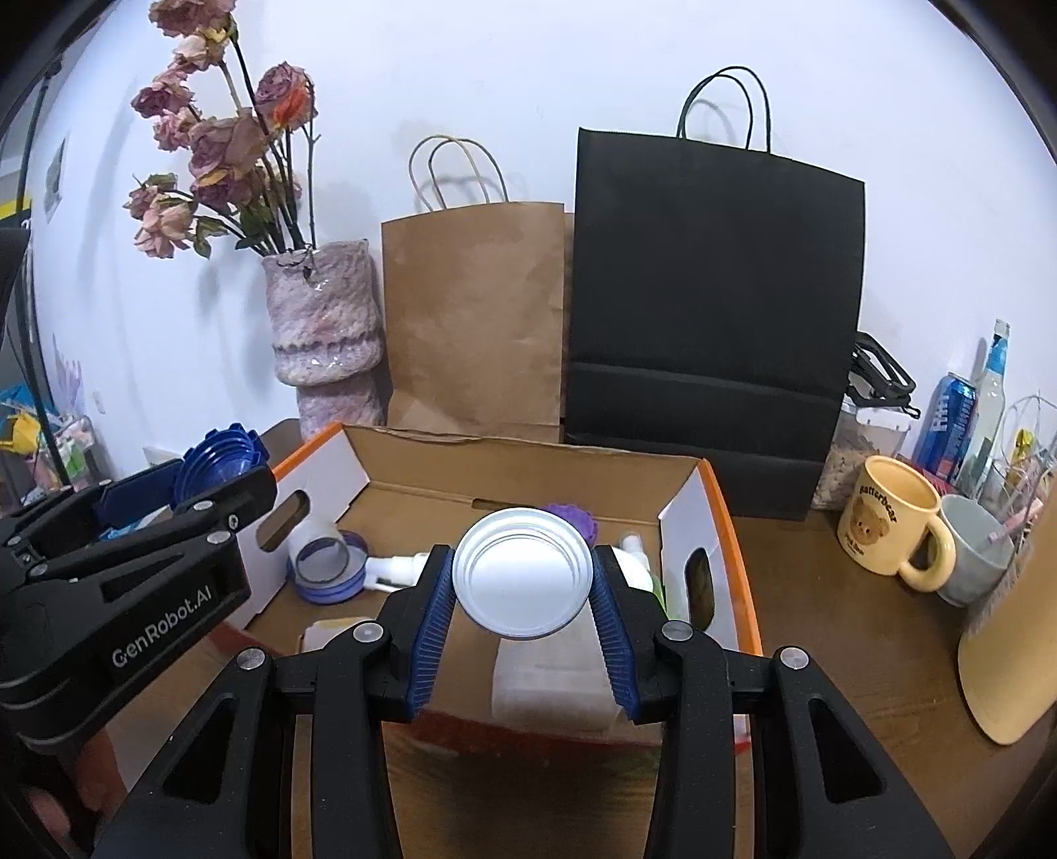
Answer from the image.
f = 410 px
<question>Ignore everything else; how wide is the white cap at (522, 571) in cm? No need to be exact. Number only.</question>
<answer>4</answer>
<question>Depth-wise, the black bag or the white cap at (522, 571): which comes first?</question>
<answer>white cap</answer>
